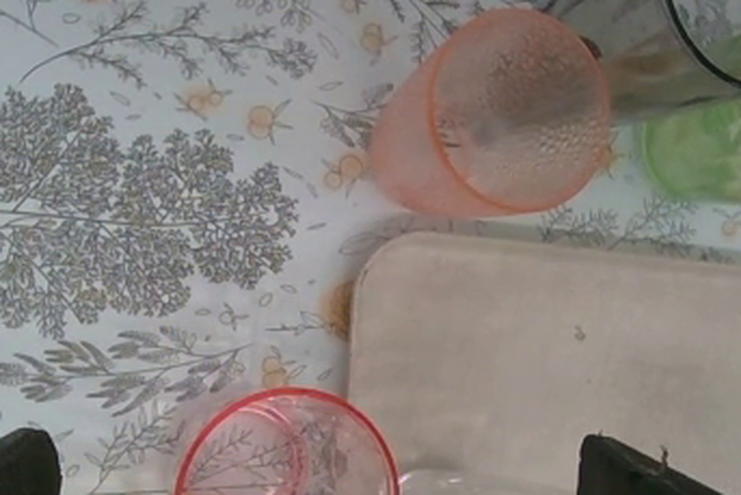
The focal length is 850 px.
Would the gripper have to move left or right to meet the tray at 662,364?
Right, judging by the image.

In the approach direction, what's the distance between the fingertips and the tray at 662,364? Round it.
Looks like 0.20 meters.

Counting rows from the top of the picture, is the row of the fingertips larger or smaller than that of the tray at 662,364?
The row number is larger for the fingertips.

